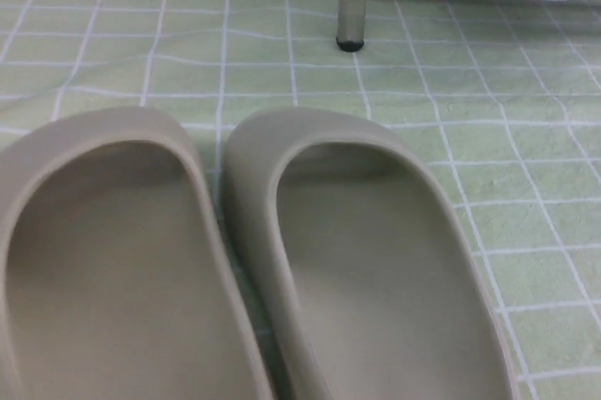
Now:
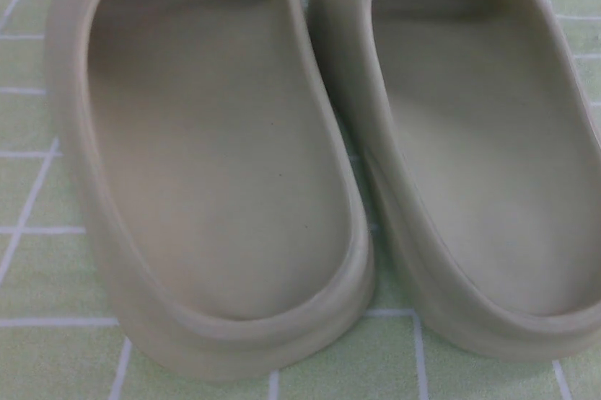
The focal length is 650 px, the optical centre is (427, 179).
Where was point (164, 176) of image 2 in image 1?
[79, 380]
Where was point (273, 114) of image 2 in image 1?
[186, 304]
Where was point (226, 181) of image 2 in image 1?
[140, 378]
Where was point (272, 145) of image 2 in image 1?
[185, 337]
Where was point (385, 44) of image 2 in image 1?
[295, 212]
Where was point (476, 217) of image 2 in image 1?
[381, 391]
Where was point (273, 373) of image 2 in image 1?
out of view
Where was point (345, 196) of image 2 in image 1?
[255, 391]
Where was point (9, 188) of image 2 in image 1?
out of view
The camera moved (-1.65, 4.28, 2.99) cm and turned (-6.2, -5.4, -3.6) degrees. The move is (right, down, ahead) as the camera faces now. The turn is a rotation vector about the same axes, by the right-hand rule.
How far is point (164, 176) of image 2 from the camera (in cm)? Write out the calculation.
Match in image 1: (79, 380)
Lens distortion: small
Corrected for the turn = (79, 380) rotated by (6.2, 5.4, 3.6) degrees = (153, 279)
Disparity in y = 279 - 176 = 103 px
Pixels from centre = 279 - 179 = 100 px
Depth = (focal length × move down - pixels from centre × move ahead) / disparity = (650 × 4.28 - 100 × 2.99) / 103 = (2782 - 299) / 103 = 2483 / 103 = 24.1 cm
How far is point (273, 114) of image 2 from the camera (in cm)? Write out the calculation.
Match in image 1: (186, 304)
Lens distortion: small
Corrected for the turn = (186, 304) rotated by (6.2, 5.4, 3.6) degrees = (251, 217)
Disparity in y = 217 - 114 = 103 px
Pixels from centre = 217 - 179 = 38 px
Depth = (focal length × move down - pixels from centre × move ahead) / disparity = (650 × 4.28 - 38 × 2.99) / 103 = (2782 - 113.62) / 103 = 2668.38 / 103 = 25.9 cm
